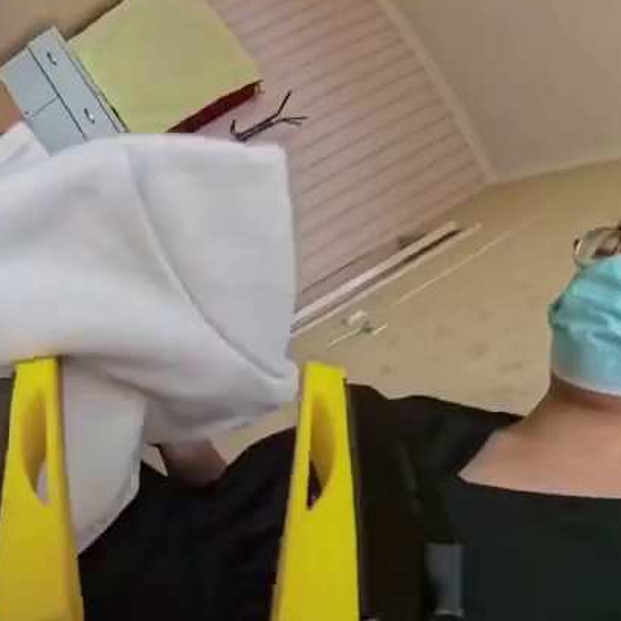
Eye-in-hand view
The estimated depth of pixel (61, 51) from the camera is 3.20 m.
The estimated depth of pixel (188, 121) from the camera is 4.06 m.
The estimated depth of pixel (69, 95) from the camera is 3.35 m.
